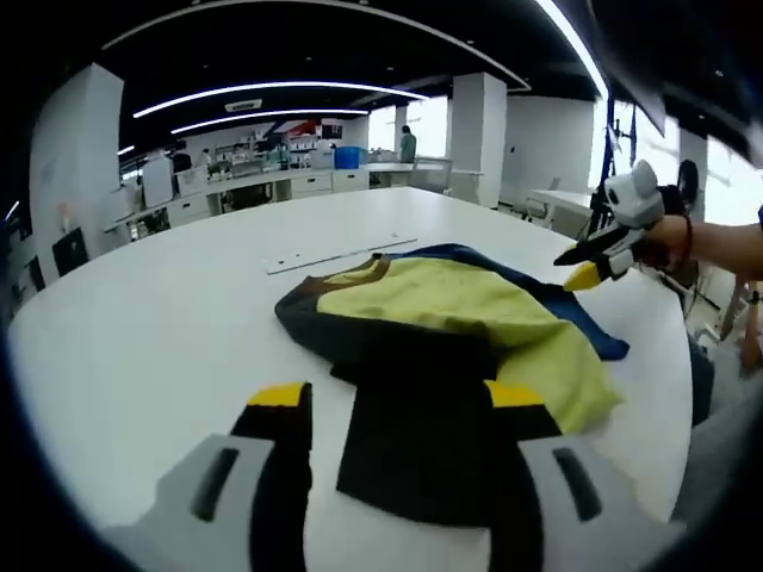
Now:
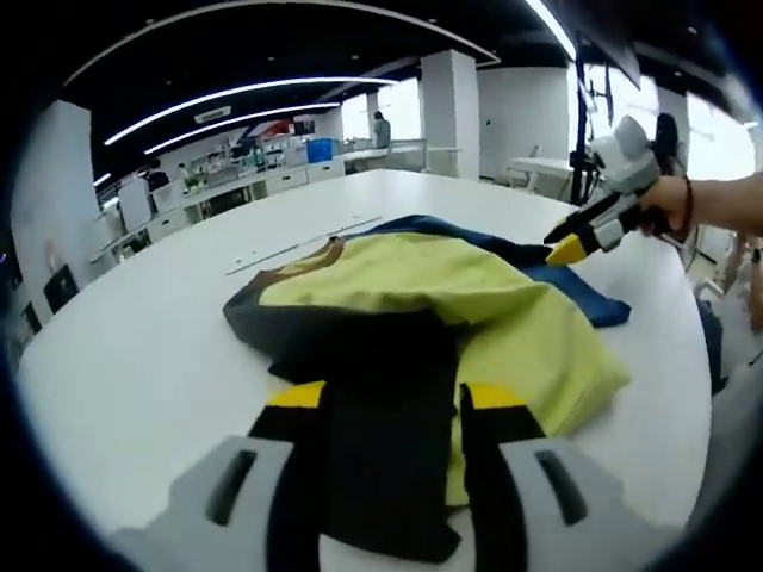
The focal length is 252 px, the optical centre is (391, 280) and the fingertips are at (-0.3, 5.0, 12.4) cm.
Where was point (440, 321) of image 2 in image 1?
[476, 344]
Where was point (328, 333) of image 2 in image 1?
[380, 344]
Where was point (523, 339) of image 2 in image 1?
[544, 364]
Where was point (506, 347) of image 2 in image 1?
[529, 370]
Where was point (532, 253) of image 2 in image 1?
[553, 290]
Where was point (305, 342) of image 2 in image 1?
[358, 351]
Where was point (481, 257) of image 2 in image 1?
[512, 292]
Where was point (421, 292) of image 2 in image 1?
[461, 317]
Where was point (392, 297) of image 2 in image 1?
[437, 318]
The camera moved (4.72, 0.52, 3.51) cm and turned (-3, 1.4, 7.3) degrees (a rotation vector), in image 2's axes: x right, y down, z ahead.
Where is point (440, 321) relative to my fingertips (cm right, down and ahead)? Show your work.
Match in image 1: (476, 344)
Lens distortion: too large to triangulate
Depth by eye ≈ 16.2 cm
Right of the camera = (x - centre x) * depth / focal length = (440 - 391) * 16.2 / 252 = 3.1 cm
Down from the camera = (y - centre y) * depth / focal length = (321 - 280) * 16.2 / 252 = 2.6 cm
From the fingertips = (right, down, depth) - fingertips = (3.1, 2.6, 16.2) - (-0.3, 5.0, 12.4) = (3.4, -2.4, 3.8) cm
Would the fingertips close on that exact spot? no
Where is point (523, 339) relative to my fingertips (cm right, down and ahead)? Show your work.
Match in image 1: (544, 364)
Lens distortion: too large to triangulate
Depth by eye ≈ 14.3 cm
Right of the camera ≈ 8.5 cm
Down from the camera ≈ 3.8 cm
From the fingertips = (right, down, depth) - fingertips = (8.5, 3.8, 14.3) - (-0.3, 5.0, 12.4) = (8.8, -1.2, 1.9) cm
Would the fingertips close on that exact spot? no
